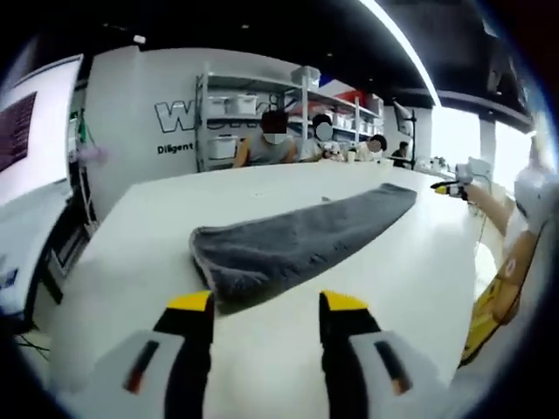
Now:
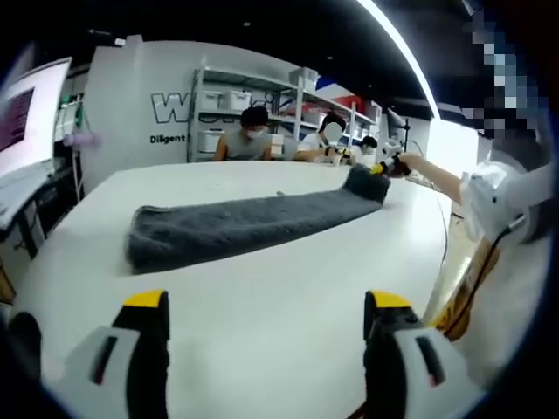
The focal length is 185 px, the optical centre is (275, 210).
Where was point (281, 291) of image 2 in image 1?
[411, 299]
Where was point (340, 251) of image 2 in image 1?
[424, 252]
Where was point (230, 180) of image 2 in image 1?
[270, 187]
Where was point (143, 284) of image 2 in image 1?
[270, 341]
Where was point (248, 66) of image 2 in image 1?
[250, 69]
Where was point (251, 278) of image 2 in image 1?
[381, 294]
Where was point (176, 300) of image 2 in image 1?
hidden
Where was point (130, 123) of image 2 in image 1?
[135, 135]
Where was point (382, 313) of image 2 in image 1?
on the gripper
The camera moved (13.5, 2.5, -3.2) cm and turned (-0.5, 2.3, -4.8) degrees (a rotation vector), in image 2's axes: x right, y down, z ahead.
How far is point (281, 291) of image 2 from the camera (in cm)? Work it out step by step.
Match in image 1: (411, 299)
Lens distortion: too large to triangulate
Depth ~ 19.0 cm
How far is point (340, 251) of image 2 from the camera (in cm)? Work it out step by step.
Match in image 1: (424, 252)
Lens distortion: too large to triangulate
Depth ~ 27.4 cm
